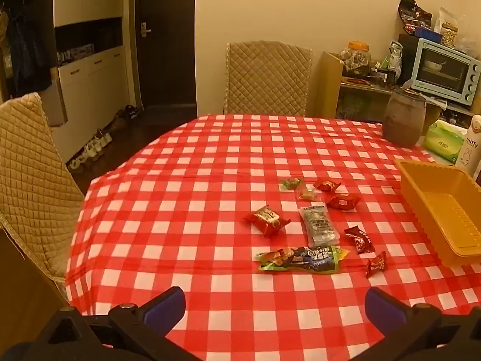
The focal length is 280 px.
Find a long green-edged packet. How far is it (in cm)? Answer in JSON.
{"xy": [322, 259], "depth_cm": 38.0}
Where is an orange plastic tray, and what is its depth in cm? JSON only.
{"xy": [466, 227], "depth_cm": 48.1}
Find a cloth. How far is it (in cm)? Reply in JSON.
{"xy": [160, 222], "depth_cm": 43.5}
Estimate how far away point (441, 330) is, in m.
0.078
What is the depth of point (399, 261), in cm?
40.4
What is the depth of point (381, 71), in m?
1.154
